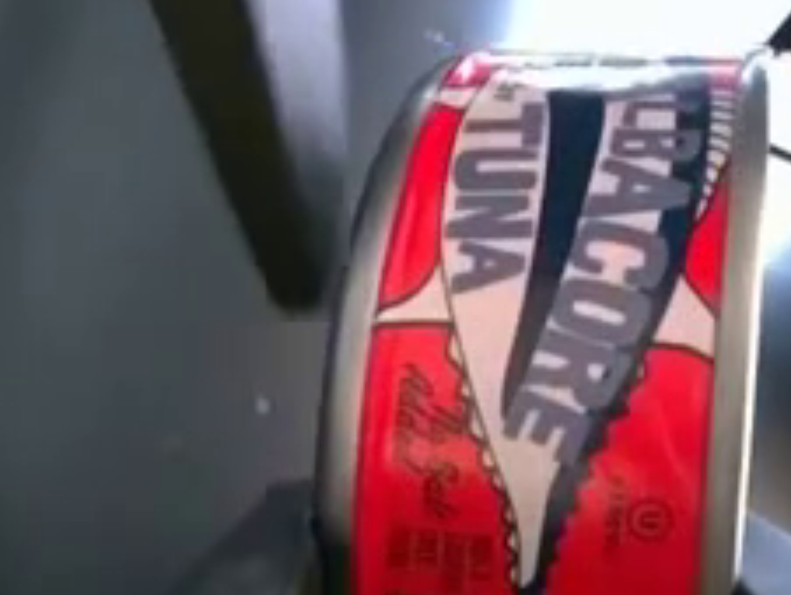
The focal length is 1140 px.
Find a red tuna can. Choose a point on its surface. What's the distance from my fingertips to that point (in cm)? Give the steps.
Where the fingertips would meet: pixel (509, 532), depth ≈ 10.9 cm
Red tuna can: pixel (551, 463), depth ≈ 8.4 cm
Forward = object depth − fingertip depth = 8.4 − 10.9 = -2.5 cm
Right of the fingertips ≈ 0.1 cm
Down from the fingertips ≈ -0.9 cm
Total distance = √(forward² + right² + down²) = √((-2.5)² + 0.1² + (-0.9)²) = 2.7 cm
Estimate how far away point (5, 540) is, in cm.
14.8
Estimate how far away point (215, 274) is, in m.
0.204
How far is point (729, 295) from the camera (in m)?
0.083
